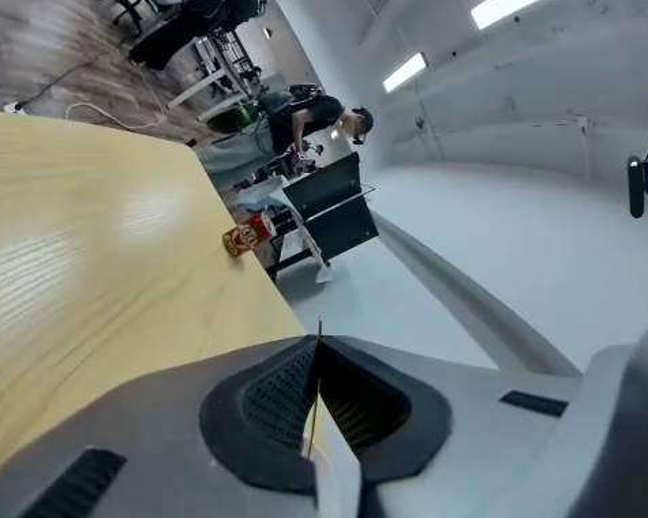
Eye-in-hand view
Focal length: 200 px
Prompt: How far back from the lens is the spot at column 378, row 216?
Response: 228 cm

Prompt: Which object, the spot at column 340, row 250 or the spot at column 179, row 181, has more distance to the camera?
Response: the spot at column 340, row 250

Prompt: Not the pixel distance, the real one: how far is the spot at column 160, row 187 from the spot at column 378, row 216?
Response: 225 cm

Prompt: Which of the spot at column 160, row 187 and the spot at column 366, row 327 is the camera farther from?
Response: the spot at column 366, row 327

